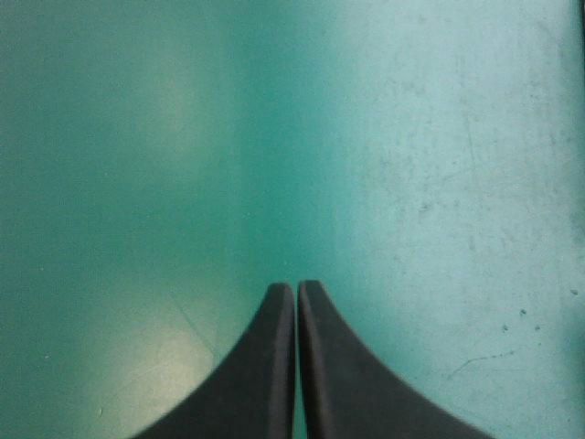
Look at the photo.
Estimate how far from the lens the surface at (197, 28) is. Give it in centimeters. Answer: around 31.2 centimeters
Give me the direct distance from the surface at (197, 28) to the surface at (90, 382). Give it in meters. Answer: around 0.234 meters
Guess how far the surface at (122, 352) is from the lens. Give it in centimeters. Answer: around 26.7 centimeters
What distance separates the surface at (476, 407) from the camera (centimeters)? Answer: around 24.4 centimeters
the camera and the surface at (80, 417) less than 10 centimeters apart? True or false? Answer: false
